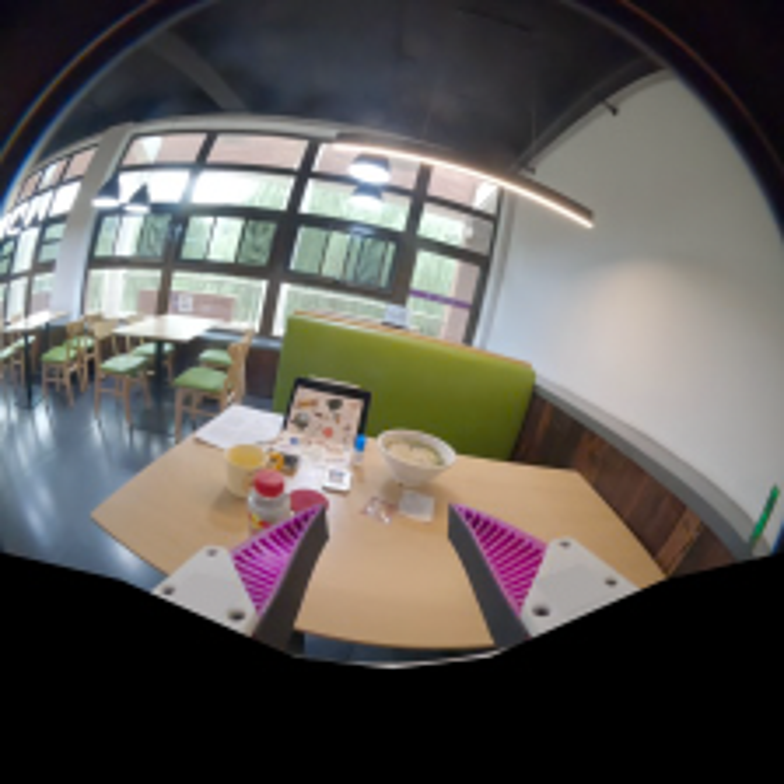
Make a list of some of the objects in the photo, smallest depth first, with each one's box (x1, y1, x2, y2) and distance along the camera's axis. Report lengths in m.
- yellow cup: [224, 444, 266, 497]; 0.586 m
- red round lid: [290, 490, 329, 514]; 0.586 m
- small clear plastic packet: [360, 497, 396, 525]; 0.626 m
- white bowl: [378, 430, 455, 486]; 0.709 m
- white paper sheet: [196, 406, 284, 448]; 0.825 m
- green bench seat: [273, 312, 536, 458]; 1.526 m
- wooden chair: [172, 343, 248, 441]; 1.964 m
- wooden chair: [200, 329, 256, 371]; 2.376 m

